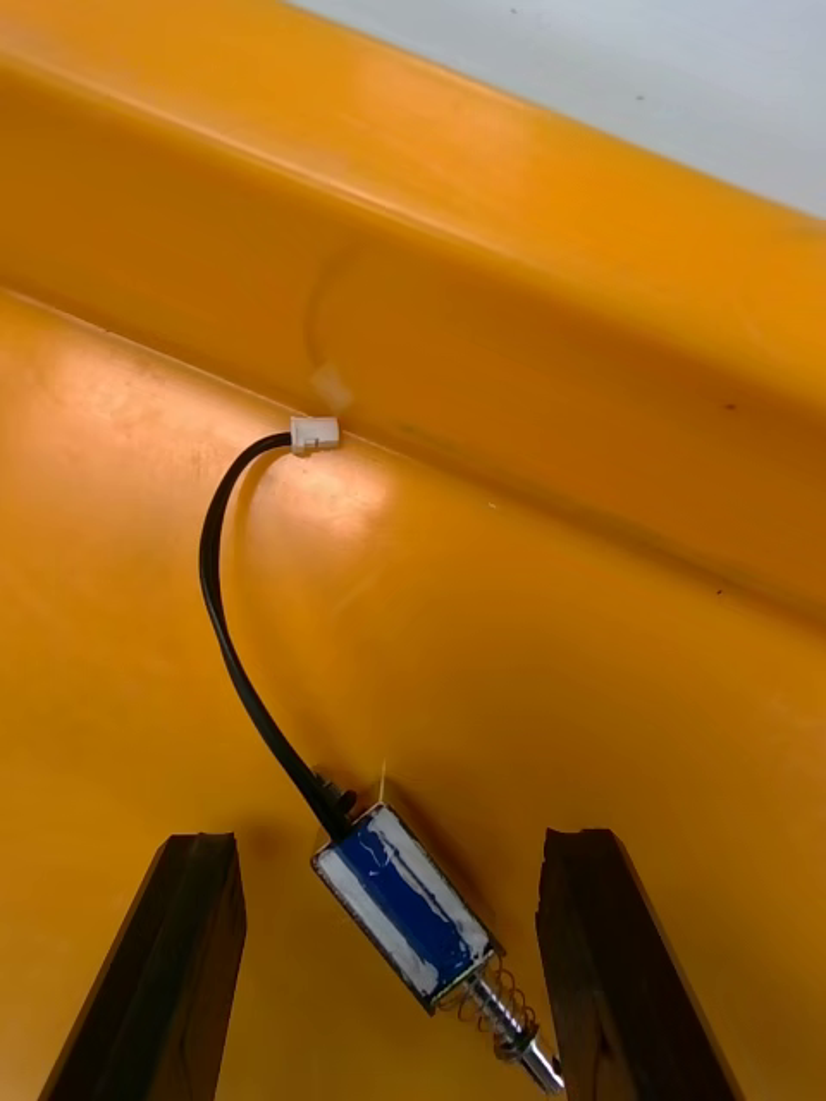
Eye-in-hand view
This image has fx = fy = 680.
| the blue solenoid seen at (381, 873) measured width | 1.4 cm |
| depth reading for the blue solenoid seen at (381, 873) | 10.3 cm |
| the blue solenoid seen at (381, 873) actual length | 5.4 cm |
